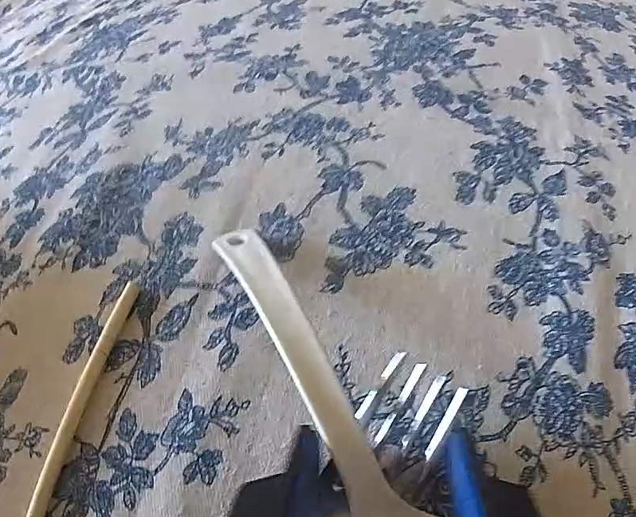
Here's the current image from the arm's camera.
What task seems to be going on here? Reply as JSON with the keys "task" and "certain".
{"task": "picking up or moving utensils on a cloth", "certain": false}

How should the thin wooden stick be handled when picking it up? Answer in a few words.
Grip gently near its middle.

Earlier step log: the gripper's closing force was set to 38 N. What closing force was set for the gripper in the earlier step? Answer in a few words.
38 N

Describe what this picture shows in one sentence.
A gripper with dark and blue jaws is at a pale utensil handle and a metal fork, with a thin wooden stick lying to the left on a cream cloth with a blue floral pattern.

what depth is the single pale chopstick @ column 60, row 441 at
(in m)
~0.132 m

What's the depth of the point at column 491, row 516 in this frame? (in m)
~0.075 m

